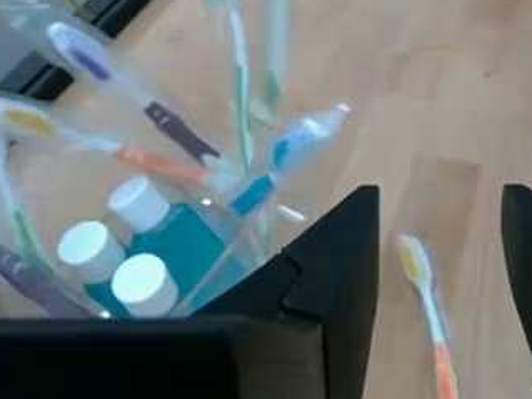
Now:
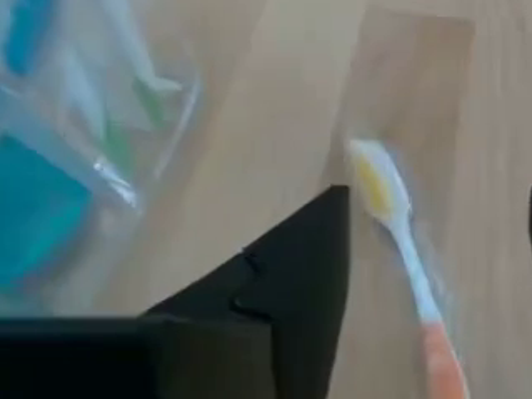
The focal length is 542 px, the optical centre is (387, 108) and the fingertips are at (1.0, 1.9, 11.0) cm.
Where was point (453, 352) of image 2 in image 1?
[451, 364]
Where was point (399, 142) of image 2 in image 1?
[428, 239]
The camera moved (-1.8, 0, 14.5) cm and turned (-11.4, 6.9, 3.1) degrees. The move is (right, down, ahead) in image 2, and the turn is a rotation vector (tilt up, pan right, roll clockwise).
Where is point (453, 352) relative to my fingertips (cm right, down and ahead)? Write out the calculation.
Match in image 1: (451, 364)
Lens distortion: small
Without the rotation = (451, 364) rotated by (11.4, -6.9, -3.1) degrees = (393, 239)
Parallax in y = 239 − 352 = -113 px
Pixels from centre = 239 − 108 = 131 px
Depth = (focal length × move down − pixels from centre × move ahead) ÷ parallax = (542 × 0 − 131 × 14.5) ÷ (-113) = (0 − 1899.5) ÷ (-113) = -1899.5 ÷ (-113) = 16.8 cm
Right of the camera = (x − centre x) × depth ÷ focal length = (453 − 387) × 16.8 ÷ 542 = 2.0 cm
Down from the camera = (y − centre y) × depth ÷ focal length = (352 − 108) × 16.8 ÷ 542 = 7.6 cm
From the fingertips = (right, down, depth) − fingertips = (2.0, 7.6, 16.8) − (1.0, 1.9, 11.0) = (1.0, 5.7, 5.8) cm
If I closed now, would that point be between the fingertips? no
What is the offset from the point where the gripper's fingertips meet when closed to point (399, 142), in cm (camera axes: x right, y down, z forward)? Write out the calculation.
Match in image 1: (428, 239)
Lens distortion: small
Without the rotation = (428, 239) rotated by (11.4, -6.9, -3.1) degrees = (366, 128)
Parallax in x = 366 − 399 = -33 px
Pixels from centre = 366 − 387 = -21 px
Depth = (focal length × move right − pixels from centre × move ahead) ÷ parallax = (542 × (-1.8) − (-21) × 14.5) ÷ (-33) = (-975.6 − (-304.5)) ÷ (-33) = -671.1 ÷ (-33) = 20.3 cm
Right of the camera = (x − centre x) × depth ÷ focal length = (399 − 387) × 20.3 ÷ 542 = 0.4 cm
Down from the camera = (y − centre y) × depth ÷ focal length = (142 − 108) × 20.3 ÷ 542 = 1.3 cm
From the fingertips = (right, down, depth) − fingertips = (0.4, 1.3, 20.3) − (1.0, 1.9, 11.0) = (-0.6, -0.6, 9.3) cm
If I closed now, would that point be between the fingertips? no
